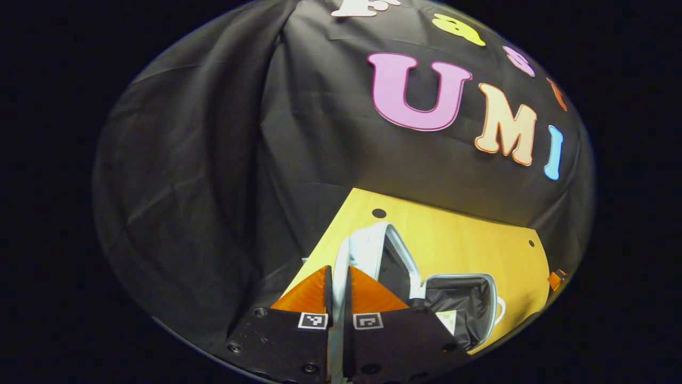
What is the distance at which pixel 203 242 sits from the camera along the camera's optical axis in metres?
0.415

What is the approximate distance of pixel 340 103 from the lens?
482 millimetres

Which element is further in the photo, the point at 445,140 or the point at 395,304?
the point at 445,140

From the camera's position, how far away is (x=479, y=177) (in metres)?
0.489

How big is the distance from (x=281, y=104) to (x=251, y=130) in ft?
0.503

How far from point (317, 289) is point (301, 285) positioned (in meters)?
0.012

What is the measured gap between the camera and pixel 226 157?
1.502 feet

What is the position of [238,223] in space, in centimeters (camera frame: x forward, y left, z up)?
(57.7, 39.8, -12.2)

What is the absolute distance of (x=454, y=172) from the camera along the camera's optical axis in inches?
20.42

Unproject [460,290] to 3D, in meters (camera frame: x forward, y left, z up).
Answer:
(0.302, -0.318, -0.283)

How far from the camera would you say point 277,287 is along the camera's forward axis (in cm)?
80.8

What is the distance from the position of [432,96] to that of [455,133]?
0.155 meters

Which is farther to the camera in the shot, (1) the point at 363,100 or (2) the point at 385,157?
(2) the point at 385,157

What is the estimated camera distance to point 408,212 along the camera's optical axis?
619 mm

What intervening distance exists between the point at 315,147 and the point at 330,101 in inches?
8.04

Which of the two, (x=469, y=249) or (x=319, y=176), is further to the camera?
(x=319, y=176)

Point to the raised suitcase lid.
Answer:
[367, 250]

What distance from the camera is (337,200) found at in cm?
75.8
